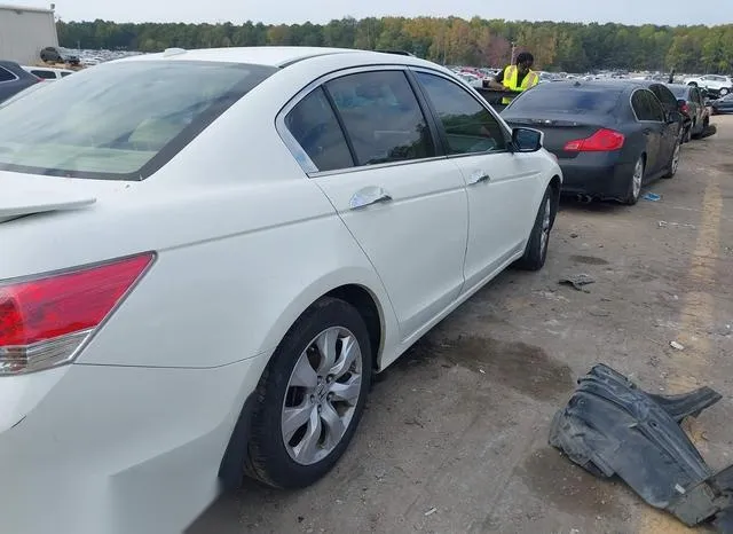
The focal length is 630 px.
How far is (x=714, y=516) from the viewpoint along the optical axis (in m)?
2.35

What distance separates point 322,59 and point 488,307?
242 centimetres

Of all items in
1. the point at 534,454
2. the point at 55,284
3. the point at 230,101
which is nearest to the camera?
the point at 55,284

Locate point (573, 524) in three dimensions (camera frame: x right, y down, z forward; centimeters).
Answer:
(79, 98, 240)

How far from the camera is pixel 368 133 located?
2.83m

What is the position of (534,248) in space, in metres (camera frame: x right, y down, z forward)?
(1.35, -0.15, 5.09)

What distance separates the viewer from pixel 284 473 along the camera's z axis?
7.73 ft

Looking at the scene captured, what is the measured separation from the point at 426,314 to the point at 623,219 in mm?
5206

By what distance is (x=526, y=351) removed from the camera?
12.7ft

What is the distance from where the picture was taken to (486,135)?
3988mm

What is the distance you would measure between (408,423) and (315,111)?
153cm

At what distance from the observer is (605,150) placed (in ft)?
23.6

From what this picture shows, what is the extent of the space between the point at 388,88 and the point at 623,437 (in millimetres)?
1917

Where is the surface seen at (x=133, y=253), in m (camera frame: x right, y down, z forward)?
(-0.61, -0.03, 1.66)

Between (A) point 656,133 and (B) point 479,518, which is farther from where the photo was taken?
(A) point 656,133

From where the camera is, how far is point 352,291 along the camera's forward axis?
103 inches

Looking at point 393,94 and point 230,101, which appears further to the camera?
point 393,94

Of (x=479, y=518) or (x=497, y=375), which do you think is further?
(x=497, y=375)

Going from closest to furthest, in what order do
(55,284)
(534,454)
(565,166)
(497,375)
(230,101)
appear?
(55,284)
(230,101)
(534,454)
(497,375)
(565,166)

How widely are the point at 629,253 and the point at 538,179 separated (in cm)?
198

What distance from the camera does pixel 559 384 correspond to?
3.46 m

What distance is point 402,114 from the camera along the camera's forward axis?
3.14 meters

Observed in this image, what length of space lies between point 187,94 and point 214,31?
6859cm
